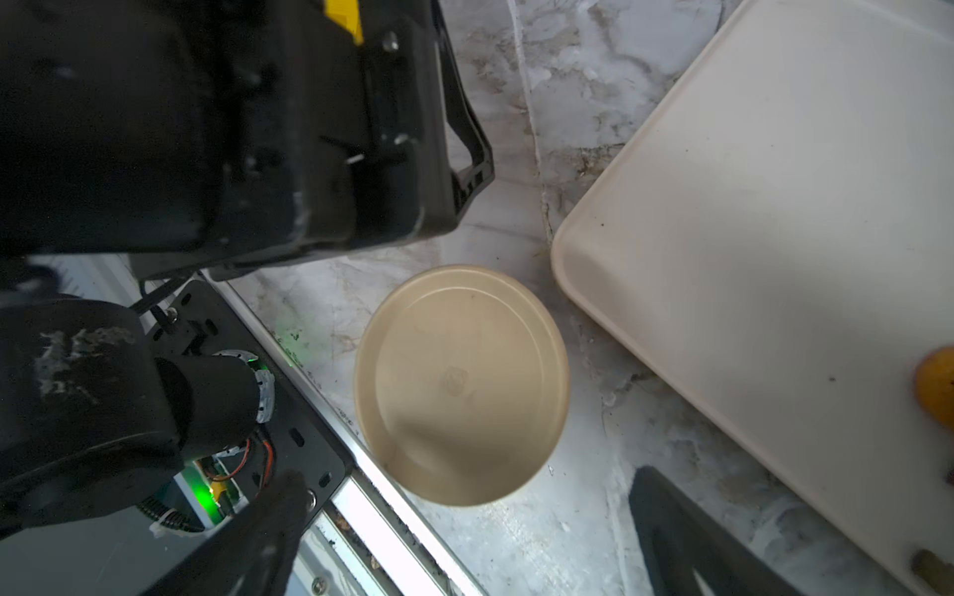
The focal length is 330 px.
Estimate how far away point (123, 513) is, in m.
0.258
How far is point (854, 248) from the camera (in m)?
0.196
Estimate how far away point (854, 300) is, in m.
0.192
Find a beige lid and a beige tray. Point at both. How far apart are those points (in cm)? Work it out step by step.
Beige lid: pixel (462, 369), depth ≈ 12.3 cm
Beige tray: pixel (753, 247), depth ≈ 20.6 cm
Difference across the image ≈ 18.6 cm
Depth difference = 20.6 − 12.3 = 8.3 cm
Total distance = √(difference across the image² + depth difference²) = √(18.6² + 8.3²) = 20.4 cm
